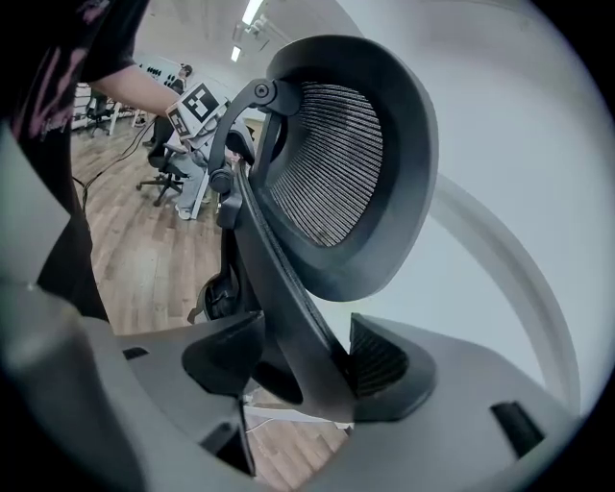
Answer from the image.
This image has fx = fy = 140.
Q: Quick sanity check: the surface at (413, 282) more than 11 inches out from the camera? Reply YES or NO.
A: YES
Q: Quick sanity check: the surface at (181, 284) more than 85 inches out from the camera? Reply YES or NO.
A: NO
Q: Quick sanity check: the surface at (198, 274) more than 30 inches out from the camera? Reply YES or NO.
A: YES
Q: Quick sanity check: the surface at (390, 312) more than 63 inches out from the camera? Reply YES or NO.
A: NO
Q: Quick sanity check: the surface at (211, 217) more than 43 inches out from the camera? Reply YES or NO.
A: YES
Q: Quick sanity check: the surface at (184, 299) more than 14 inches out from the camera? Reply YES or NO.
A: YES
